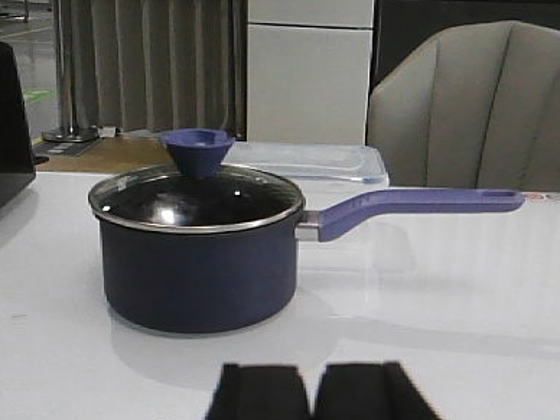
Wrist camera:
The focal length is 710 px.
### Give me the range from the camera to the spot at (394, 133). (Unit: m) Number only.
1.604

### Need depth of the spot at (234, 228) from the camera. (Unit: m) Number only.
0.527

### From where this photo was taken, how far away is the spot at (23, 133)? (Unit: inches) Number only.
33.1

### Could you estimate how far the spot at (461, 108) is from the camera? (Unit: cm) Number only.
160.0

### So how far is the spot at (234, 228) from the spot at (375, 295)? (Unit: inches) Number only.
6.5

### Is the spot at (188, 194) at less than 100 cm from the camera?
Yep.

